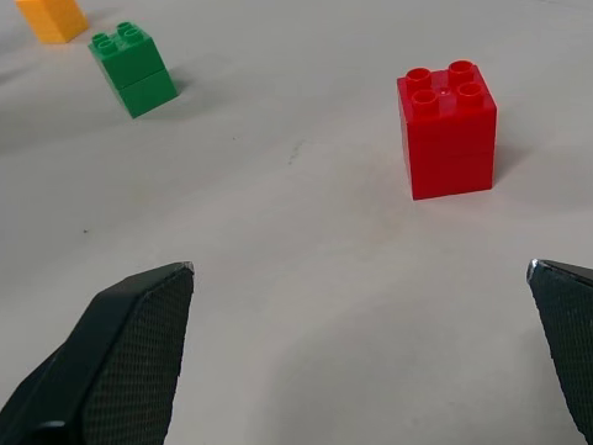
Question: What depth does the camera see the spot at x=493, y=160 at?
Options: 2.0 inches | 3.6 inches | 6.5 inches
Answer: 6.5 inches

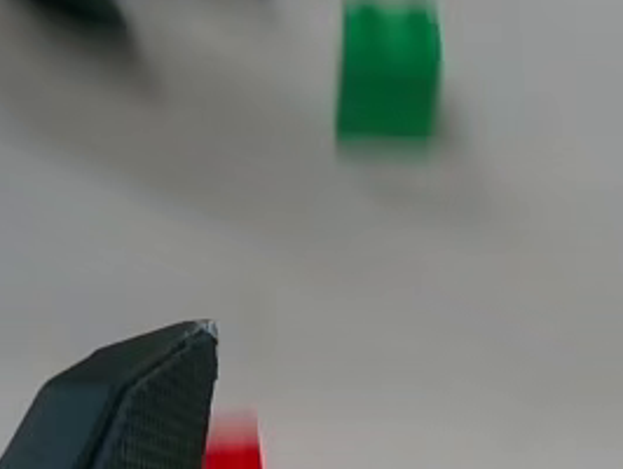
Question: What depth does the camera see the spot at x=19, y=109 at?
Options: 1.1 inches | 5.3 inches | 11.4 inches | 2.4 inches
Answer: 11.4 inches

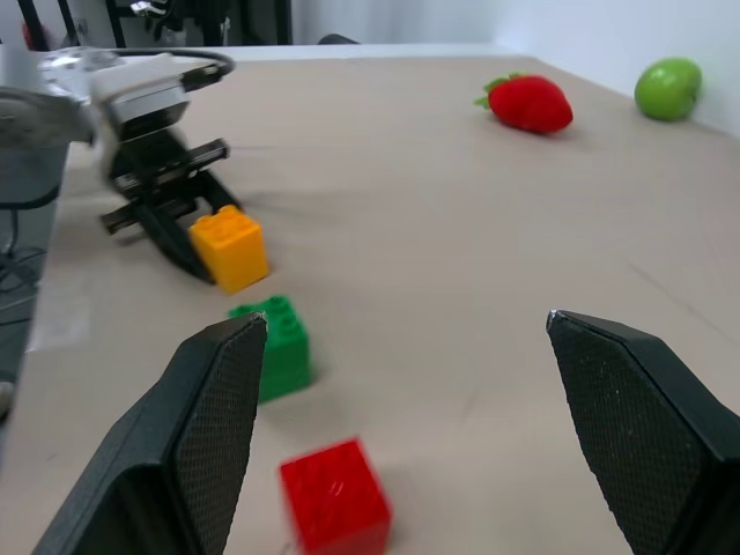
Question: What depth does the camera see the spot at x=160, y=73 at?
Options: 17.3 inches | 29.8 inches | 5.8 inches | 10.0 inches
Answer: 10.0 inches

